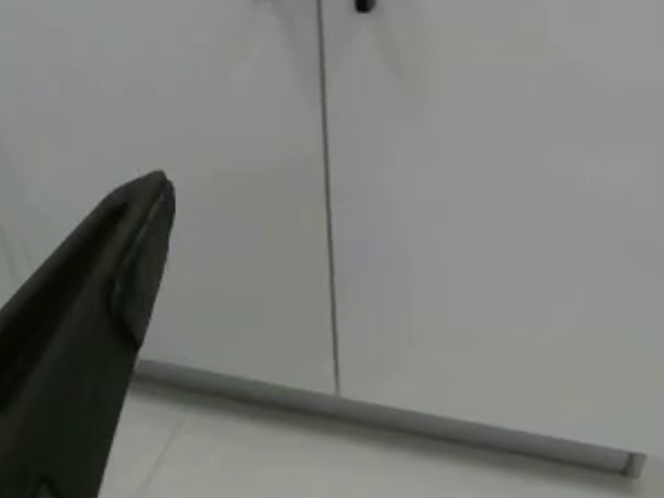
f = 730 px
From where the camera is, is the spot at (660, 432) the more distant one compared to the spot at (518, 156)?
Yes.
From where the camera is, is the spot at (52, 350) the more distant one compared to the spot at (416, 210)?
No.
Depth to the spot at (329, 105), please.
62 cm.
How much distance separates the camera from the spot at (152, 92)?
66 cm.
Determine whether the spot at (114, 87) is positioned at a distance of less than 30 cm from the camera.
No.
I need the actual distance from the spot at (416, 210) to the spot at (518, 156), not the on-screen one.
11 cm.
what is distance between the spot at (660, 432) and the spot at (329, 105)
48 cm.
